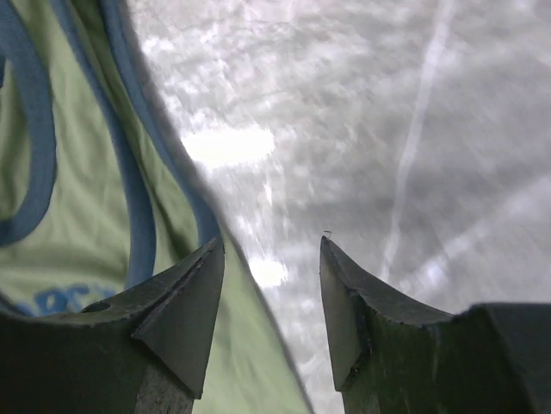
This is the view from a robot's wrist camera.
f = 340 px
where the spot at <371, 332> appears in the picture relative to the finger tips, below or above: below
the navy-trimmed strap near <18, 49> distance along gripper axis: 12.1 cm
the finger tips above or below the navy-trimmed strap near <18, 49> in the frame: below
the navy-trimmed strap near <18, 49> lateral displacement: left 15.7 cm
